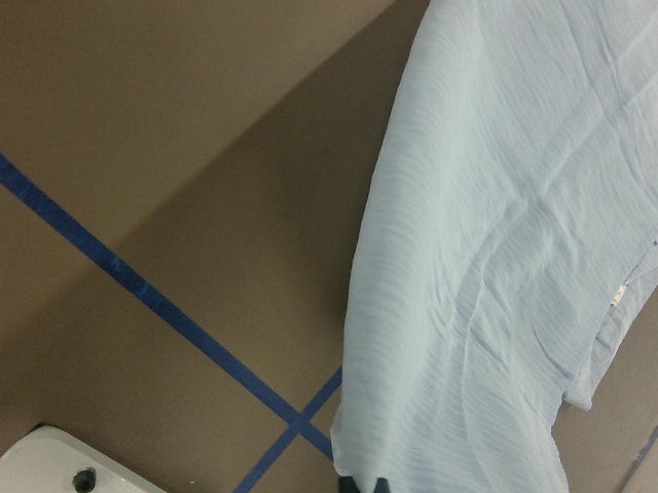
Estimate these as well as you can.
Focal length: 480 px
From the camera's viewpoint, the farther of pixel column 130, row 422 and pixel column 574, row 349 is pixel column 574, row 349.
Looking through the camera, pixel column 266, row 247 is about 11.5 inches away.
The camera is separated from pixel column 9, row 347 by 9.4 inches.
Pixel column 633, row 83 is at a depth of 15.8 inches.
Comparing pixel column 193, row 253 and pixel column 623, row 294, the smaller distance from the camera belongs to pixel column 193, row 253.
distance from pixel column 266, row 247 to pixel column 9, row 347 is roughly 5.6 inches
